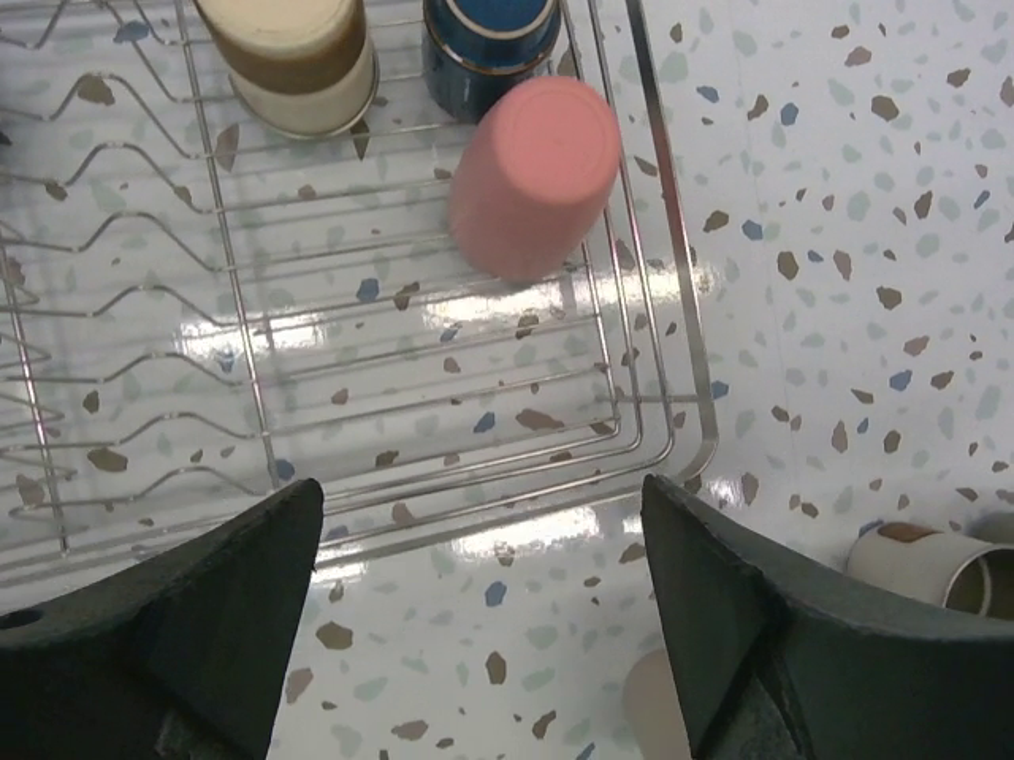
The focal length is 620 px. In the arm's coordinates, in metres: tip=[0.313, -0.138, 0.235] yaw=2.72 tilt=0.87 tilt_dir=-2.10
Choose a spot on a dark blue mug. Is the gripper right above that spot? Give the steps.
Dark blue mug: pixel (484, 46)
Going straight down, the gripper lands at: (448, 432)
Error right in the image ≈ 0.010 m
Error up in the image ≈ 0.173 m
Image right, in the arm's axes = (cos(yaw), sin(yaw)) = (cos(2.72), sin(2.72)) = (-0.912, 0.409)
Image up, in the arm's axes = (-sin(yaw), cos(yaw)) = (-0.409, -0.912)
Move = error right × image right + error up × image up = 0.010 × (-0.912, 0.409) + 0.173 × (-0.409, -0.912) = (-0.080, -0.154) m
New position = tip + move = (0.313, -0.138) + (-0.080, -0.154) = (0.233, -0.292) m
Length of the move = √((-0.080)² + (-0.154)²) = 0.174 m
Lined up (within 0.02 m)? 0.174 ≥ 0.02, so no
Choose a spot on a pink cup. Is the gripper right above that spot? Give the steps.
Pink cup: pixel (541, 162)
Going straight down, the gripper lands at: (448, 432)
Error right in the image ≈ 0.030 m
Error up in the image ≈ 0.113 m
Image right, in the arm's axes = (cos(yaw), sin(yaw)) = (cos(2.72), sin(2.72)) = (-0.912, 0.409)
Image up, in the arm's axes = (-sin(yaw), cos(yaw)) = (-0.409, -0.912)
Move = error right × image right + error up × image up = 0.030 × (-0.912, 0.409) + 0.113 × (-0.409, -0.912) = (-0.074, -0.091) m
New position = tip + move = (0.313, -0.138) + (-0.074, -0.091) = (0.239, -0.229) m
Length of the move = √((-0.074)² + (-0.091)²) = 0.117 m
Lined up (within 0.02 m)? 0.117 ≥ 0.02, so no
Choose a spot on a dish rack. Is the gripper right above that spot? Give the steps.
Dish rack: pixel (244, 307)
Going straight down, the gripper lands at: (448, 432)
Error right in the image ≈ -0.116 m
Error up in the image ≈ 0.071 m
Image right, in the arm's axes = (cos(yaw), sin(yaw)) = (cos(2.72), sin(2.72)) = (-0.912, 0.409)
Image up, in the arm's axes = (-sin(yaw), cos(yaw)) = (-0.409, -0.912)
Move = error right × image right + error up × image up = -0.116 × (-0.912, 0.409) + 0.071 × (-0.409, -0.912) = (0.077, -0.112) m
New position = tip + move = (0.313, -0.138) + (0.077, -0.112) = (0.390, -0.250) m
Length of the move = √(0.077² + (-0.112)²) = 0.136 m
Lined up (within 0.02 m)? 0.136 ≥ 0.02, so no
